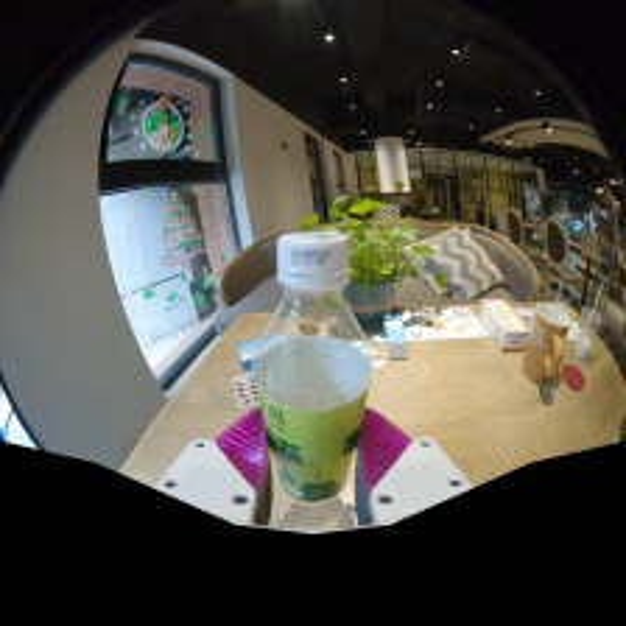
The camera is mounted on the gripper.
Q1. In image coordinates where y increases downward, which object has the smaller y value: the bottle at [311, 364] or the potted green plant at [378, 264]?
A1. The potted green plant.

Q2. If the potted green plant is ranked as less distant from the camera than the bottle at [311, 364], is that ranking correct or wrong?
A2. Wrong.

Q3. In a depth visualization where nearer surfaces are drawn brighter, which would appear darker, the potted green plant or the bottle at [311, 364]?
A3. The potted green plant.

